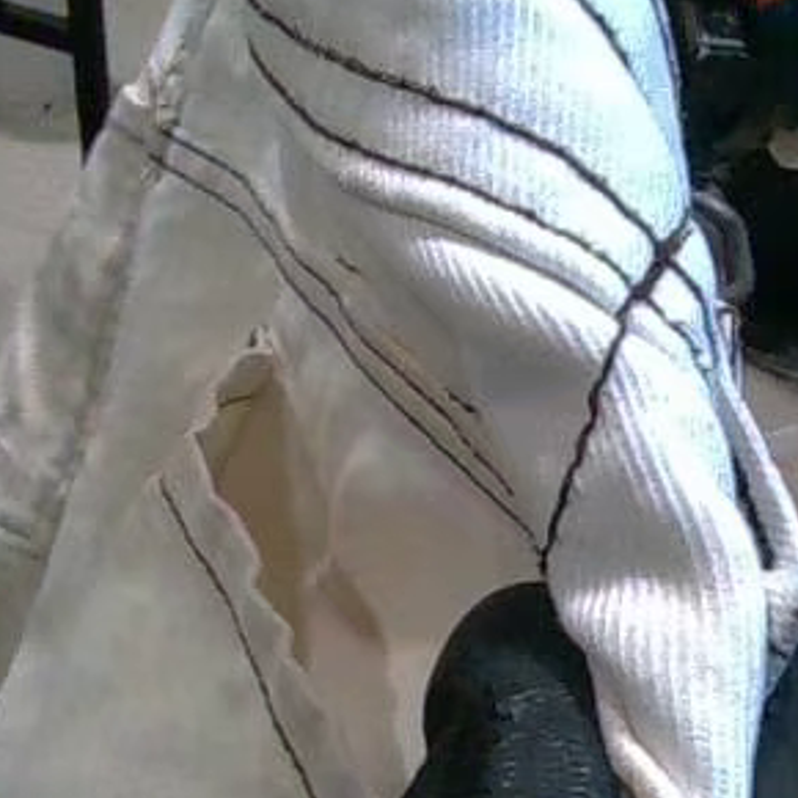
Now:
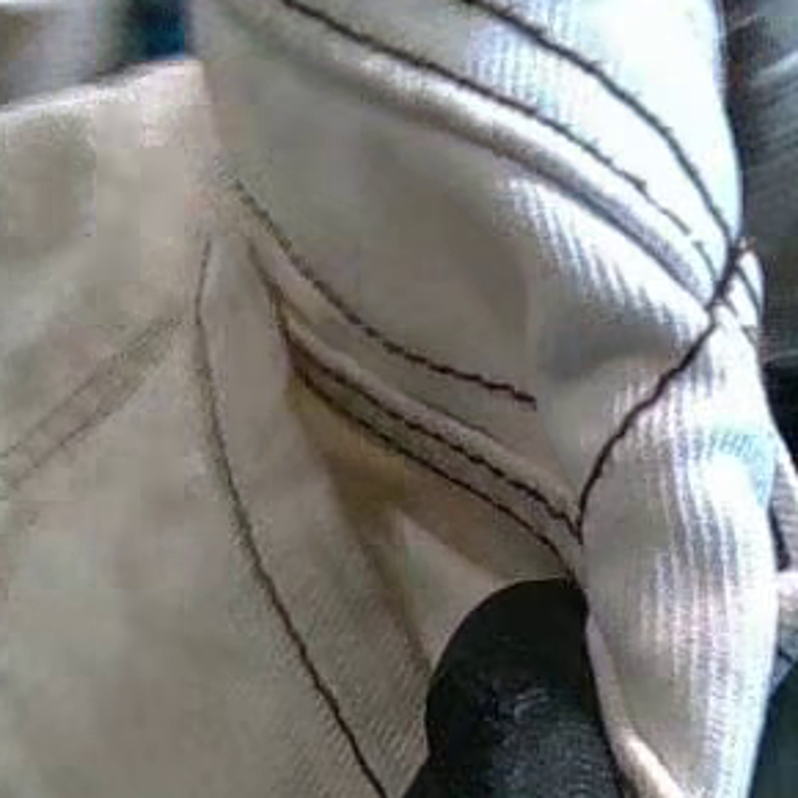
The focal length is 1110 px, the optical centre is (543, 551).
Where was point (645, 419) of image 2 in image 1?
moved
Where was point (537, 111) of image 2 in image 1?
moved
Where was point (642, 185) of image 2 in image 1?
moved
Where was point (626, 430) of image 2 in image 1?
moved
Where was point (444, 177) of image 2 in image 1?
moved
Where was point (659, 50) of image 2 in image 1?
moved
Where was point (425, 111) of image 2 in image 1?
moved
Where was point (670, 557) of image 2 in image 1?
moved
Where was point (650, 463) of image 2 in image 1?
moved
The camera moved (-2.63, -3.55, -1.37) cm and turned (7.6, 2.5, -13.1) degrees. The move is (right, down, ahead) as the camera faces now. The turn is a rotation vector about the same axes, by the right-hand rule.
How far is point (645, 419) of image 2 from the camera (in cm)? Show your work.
Match in image 1: it moved, so can't triangulate
Depth by eye ≈ 6.5 cm
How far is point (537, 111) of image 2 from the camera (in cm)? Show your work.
Match in image 1: it moved, so can't triangulate
Depth by eye ≈ 6.6 cm
